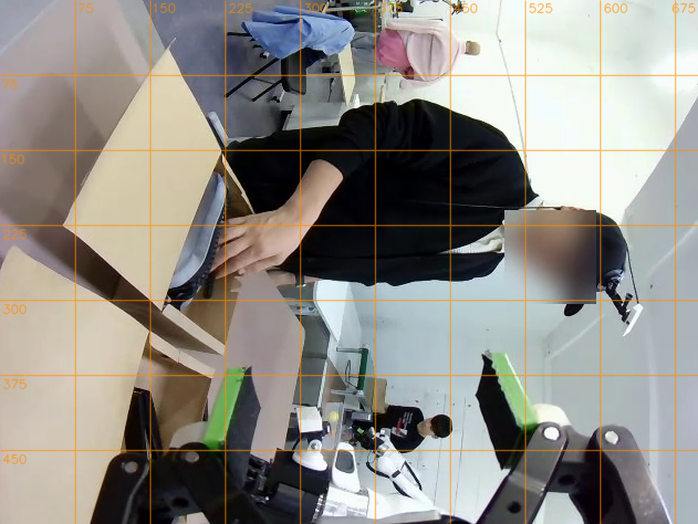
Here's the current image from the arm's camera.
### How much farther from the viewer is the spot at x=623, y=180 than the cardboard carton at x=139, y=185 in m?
The spot at x=623, y=180 is farther by 2.25 m.

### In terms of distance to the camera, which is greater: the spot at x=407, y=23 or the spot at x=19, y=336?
The more distant is the spot at x=407, y=23.

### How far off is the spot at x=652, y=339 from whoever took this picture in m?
It's 2.06 m away.

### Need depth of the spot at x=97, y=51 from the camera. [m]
Around 0.36 m.

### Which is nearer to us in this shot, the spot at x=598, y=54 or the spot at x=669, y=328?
The spot at x=669, y=328, I think.

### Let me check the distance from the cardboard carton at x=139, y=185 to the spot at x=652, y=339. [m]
~2.84 m

